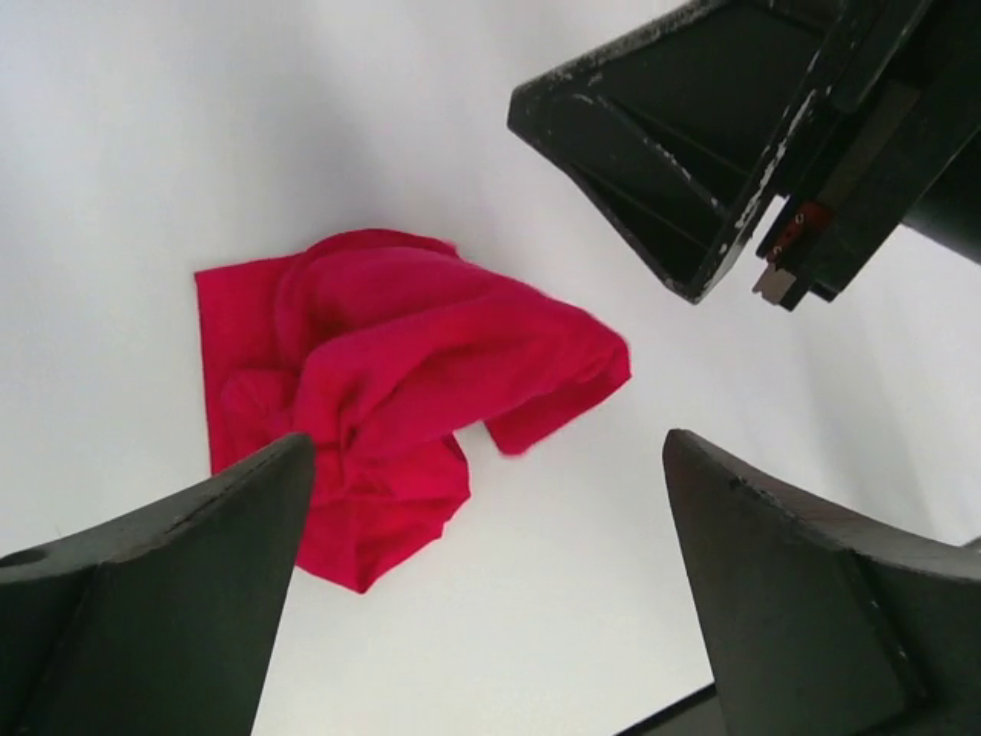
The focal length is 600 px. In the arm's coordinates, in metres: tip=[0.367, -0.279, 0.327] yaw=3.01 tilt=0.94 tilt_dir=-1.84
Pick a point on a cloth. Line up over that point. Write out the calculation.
Cloth: pixel (373, 344)
Going straight down, the gripper lands at: (425, 417)
Error right in the picture: about -0.032 m
Error up in the picture: about 0.044 m
Picture right, in the arm's axes = (cos(yaw), sin(yaw)) = (cos(3.01), sin(3.01)) = (-0.991, 0.131)
Picture up, in the arm's axes = (-sin(yaw), cos(yaw)) = (-0.131, -0.991)
Move = error right * picture right + error up * picture up = -0.032 * (-0.991, 0.131) + 0.044 * (-0.131, -0.991) = (0.026, -0.048) m
Target = tip + move = (0.367, -0.279) + (0.026, -0.048) = (0.393, -0.327) m
Distance to move = sqrt(0.026^2 + (-0.048)^2) = 0.055 m
Lined up before the move (within 0.02 m)? 0.055 >= 0.02, so no
